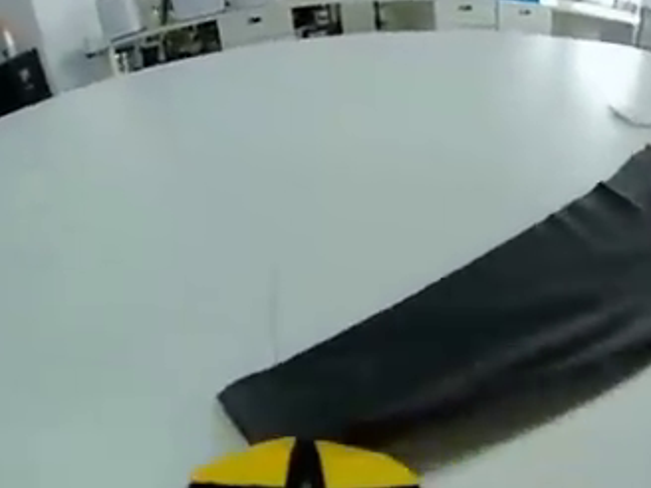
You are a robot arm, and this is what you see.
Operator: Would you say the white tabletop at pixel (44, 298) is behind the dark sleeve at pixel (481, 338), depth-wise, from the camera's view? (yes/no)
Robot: yes
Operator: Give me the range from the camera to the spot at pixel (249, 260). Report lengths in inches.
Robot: 10.1 in
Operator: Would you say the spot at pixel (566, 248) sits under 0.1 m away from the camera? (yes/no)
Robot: no
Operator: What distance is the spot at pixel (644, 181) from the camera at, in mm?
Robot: 295 mm
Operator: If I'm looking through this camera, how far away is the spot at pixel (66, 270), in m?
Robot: 0.266 m
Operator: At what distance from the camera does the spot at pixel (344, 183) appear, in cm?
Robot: 32.2 cm
